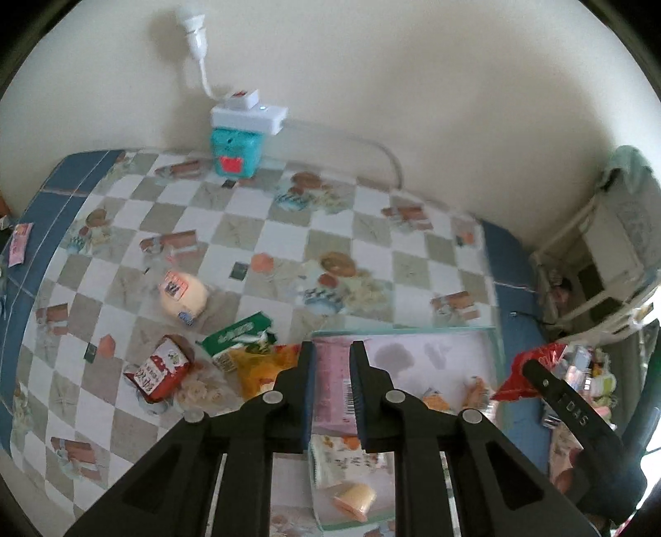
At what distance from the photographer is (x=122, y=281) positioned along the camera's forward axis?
0.265 metres

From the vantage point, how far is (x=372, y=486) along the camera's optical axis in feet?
0.734

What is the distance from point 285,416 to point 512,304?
510mm

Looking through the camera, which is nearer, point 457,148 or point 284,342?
point 284,342

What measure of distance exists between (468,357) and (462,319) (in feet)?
0.209

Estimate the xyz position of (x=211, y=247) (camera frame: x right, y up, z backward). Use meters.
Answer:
(-0.163, 0.050, -0.321)

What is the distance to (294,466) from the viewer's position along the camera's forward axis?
223mm

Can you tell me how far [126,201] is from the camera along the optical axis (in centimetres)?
31.9

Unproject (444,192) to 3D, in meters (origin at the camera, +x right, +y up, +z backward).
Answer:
(0.240, 0.191, -0.468)

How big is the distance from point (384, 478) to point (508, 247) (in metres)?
0.547

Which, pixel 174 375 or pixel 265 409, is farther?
pixel 174 375

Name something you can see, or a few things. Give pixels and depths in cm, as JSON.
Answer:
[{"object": "green packet", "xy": [238, 337], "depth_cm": 23.9}, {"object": "yellow foil packet", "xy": [258, 366], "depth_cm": 24.6}, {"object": "red-and-white packet", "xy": [159, 370], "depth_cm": 21.4}, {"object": "flat pink packet", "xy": [333, 384], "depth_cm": 24.0}]

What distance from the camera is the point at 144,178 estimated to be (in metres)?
0.350

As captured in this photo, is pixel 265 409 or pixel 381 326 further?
pixel 381 326

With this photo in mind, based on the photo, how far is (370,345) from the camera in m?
0.307

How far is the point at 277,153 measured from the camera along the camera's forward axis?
0.422 metres

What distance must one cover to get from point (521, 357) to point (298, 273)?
283 millimetres

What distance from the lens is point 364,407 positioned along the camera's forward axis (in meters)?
0.079
